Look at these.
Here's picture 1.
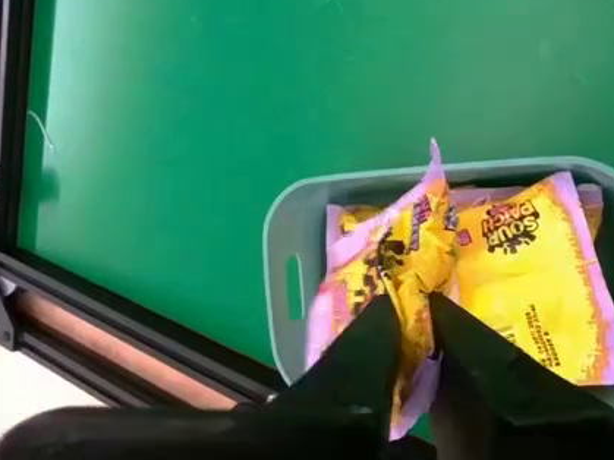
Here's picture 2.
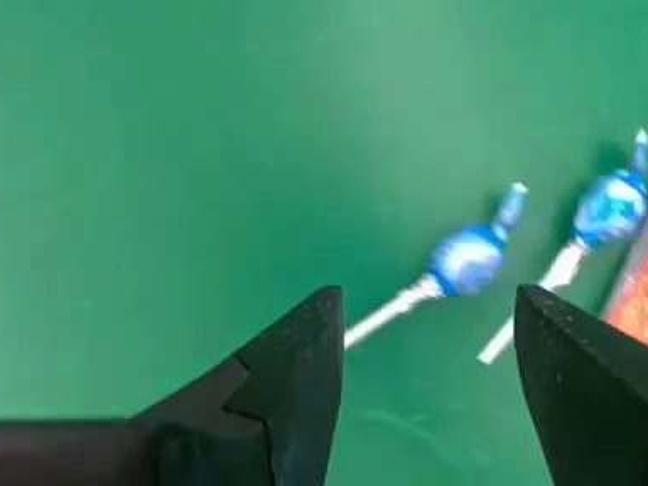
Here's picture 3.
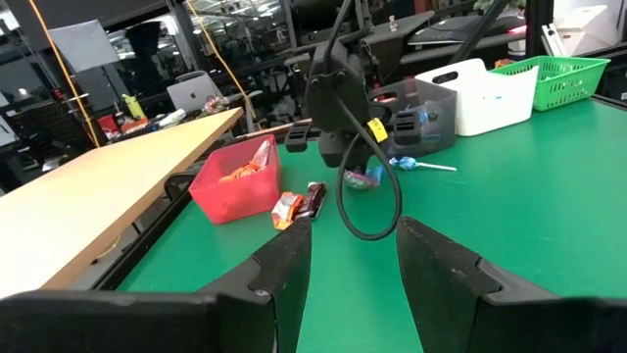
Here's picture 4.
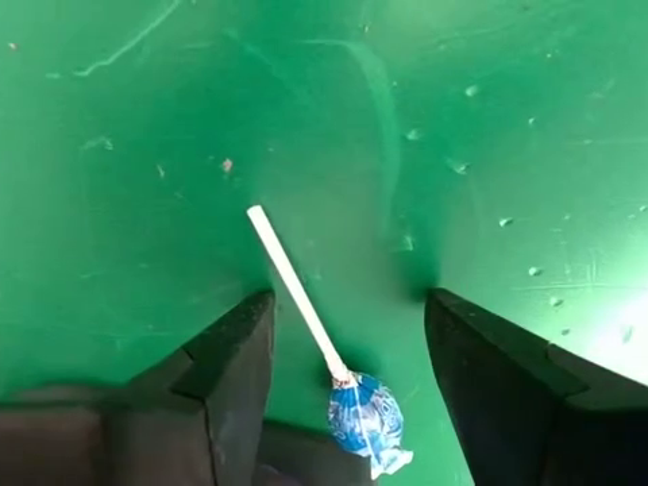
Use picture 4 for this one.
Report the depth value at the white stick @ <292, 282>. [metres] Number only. 0.102
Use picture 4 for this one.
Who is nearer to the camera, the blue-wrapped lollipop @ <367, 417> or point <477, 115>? point <477, 115>
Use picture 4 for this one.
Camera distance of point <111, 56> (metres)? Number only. 0.071
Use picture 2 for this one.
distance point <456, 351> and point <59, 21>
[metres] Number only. 0.175
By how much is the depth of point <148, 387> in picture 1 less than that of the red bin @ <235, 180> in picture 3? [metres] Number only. 0.102
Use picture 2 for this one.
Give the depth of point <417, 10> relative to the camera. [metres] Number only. 0.183
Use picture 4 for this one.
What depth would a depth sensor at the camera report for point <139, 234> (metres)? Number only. 0.091
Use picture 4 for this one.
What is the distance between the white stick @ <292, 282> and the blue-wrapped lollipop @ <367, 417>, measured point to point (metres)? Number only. 0.041
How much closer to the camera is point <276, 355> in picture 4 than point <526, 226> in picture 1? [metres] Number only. 0.063
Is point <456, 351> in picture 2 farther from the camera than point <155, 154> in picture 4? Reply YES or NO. YES
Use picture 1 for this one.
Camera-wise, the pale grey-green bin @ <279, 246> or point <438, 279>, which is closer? point <438, 279>
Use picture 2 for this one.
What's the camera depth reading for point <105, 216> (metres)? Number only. 0.192
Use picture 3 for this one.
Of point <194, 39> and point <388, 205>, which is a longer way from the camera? point <194, 39>
